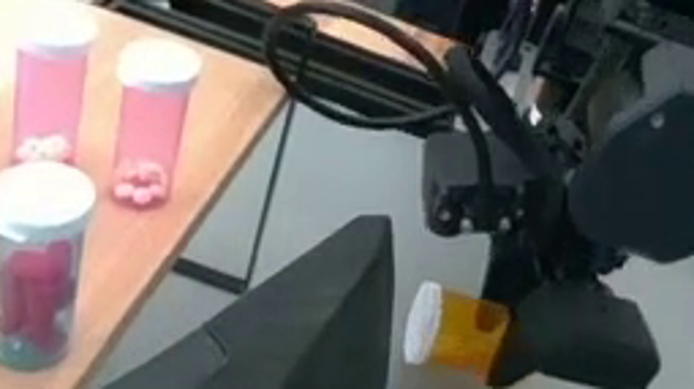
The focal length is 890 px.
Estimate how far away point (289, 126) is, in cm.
65.0
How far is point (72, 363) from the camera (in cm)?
27.2
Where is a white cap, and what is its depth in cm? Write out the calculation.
Pixel: (159, 63)
Edge pixels: (121, 60), (199, 71)
Span in the image = √((199 − 121)² + (71 − 60)²) = 79 px
Real span ≈ 2.7 cm
Distance from the camera = focal length × real span / span in the image = 890 × 2.7 / 79 = 30.4 cm
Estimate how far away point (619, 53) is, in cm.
37.2
